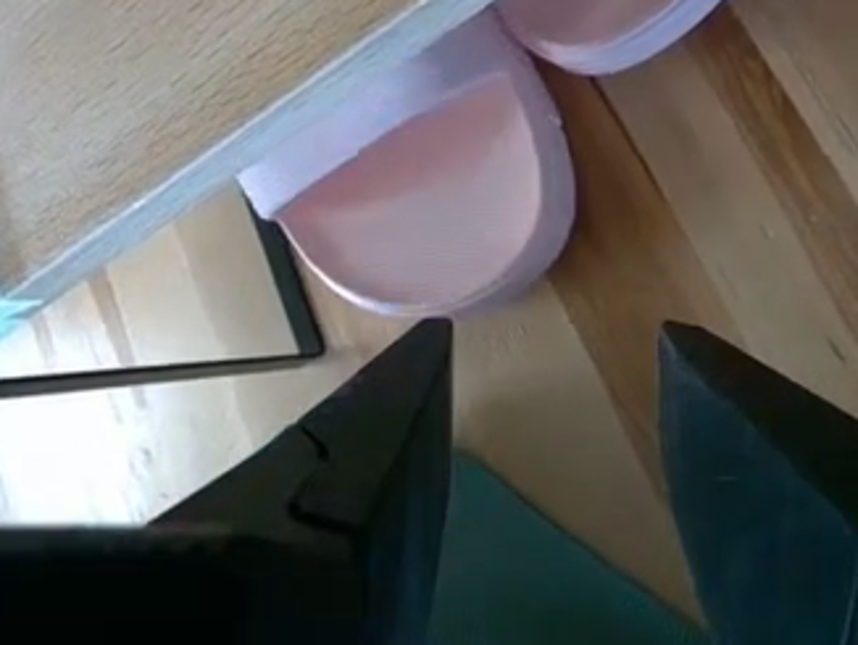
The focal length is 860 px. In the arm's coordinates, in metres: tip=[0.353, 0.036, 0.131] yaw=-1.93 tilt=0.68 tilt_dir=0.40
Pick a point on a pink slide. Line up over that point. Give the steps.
Pink slide: pixel (393, 248)
Where the gripper would land: (789, 341)
Offset right in the image ≈ -0.111 m
Offset up in the image ≈ 0.028 m
Image right, in the arm's axes = (cos(yaw), sin(yaw)) = (cos(-1.93), sin(-1.93)) = (-0.352, -0.936)
Image up, in the arm's axes = (-sin(yaw), cos(yaw)) = (0.936, -0.352)
Move = offset right · image right + offset up · image up = -0.111 · (-0.352, -0.936) + 0.028 · (0.936, -0.352) = (0.065, 0.094) m
New position = tip + move = (0.353, 0.036) + (0.065, 0.094) = (0.418, 0.130) m
Length of the move = √(0.065² + 0.094²) = 0.114 m
Lined up to begin with (within 0.02 m)? 0.114 ≥ 0.02, so no
